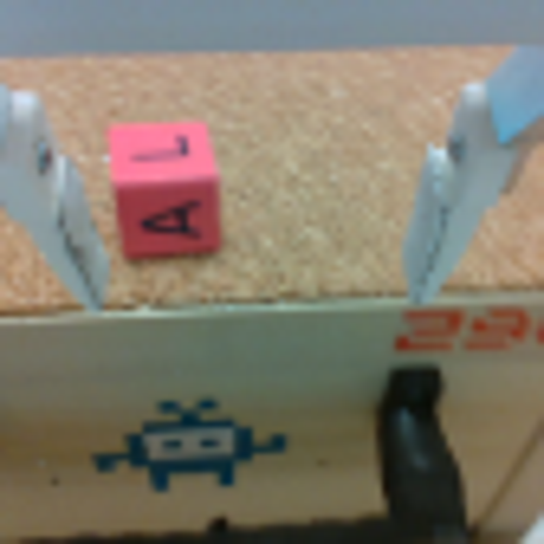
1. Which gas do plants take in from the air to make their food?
Carbon dioxide
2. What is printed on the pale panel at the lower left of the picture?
It is a blue pixel-style robot figure with antennae.
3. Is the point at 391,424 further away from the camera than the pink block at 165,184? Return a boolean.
True
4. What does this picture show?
A robot gripper's two open fingers are over a speckled tan surface with a lettered pink cube on it, above a pale panel with a blue pixel-style robot printed on it.
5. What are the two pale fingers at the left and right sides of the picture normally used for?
They are used to grip and pick up objects.
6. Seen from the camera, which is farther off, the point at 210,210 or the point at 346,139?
The point at 346,139
